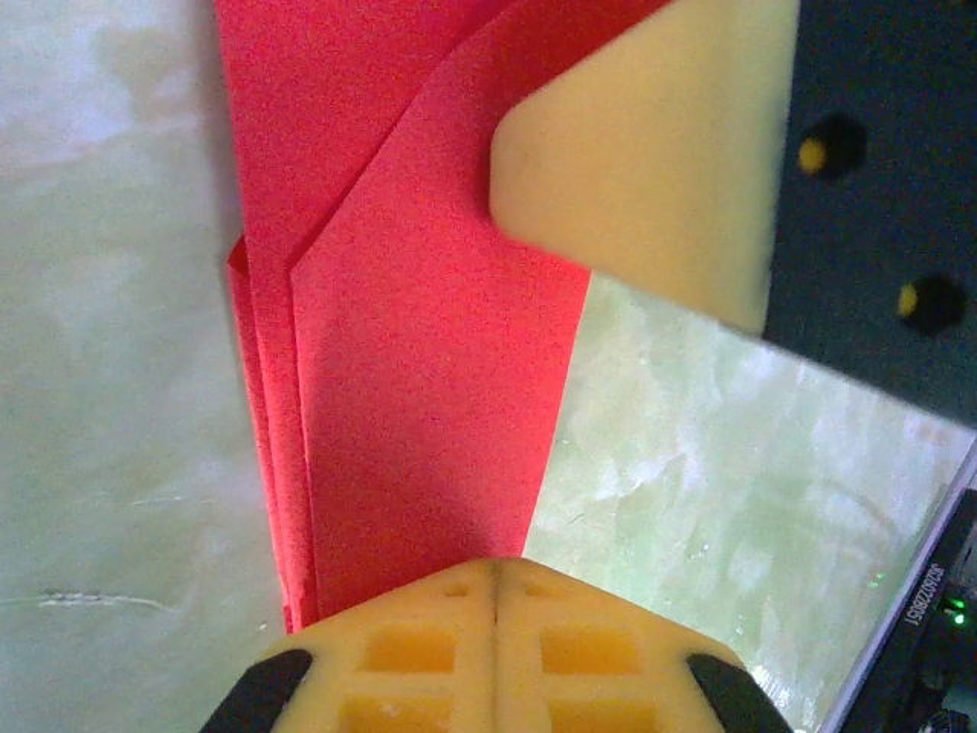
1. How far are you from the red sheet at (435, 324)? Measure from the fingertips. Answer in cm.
The Euclidean distance from the gripper fingertips to the red sheet at (435, 324) is 3.9 centimetres.
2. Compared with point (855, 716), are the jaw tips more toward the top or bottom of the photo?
The jaw tips are nearer the top of the photo than point (855, 716).
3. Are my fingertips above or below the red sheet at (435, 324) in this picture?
In the picture, the fingertips are below the red sheet at (435, 324).
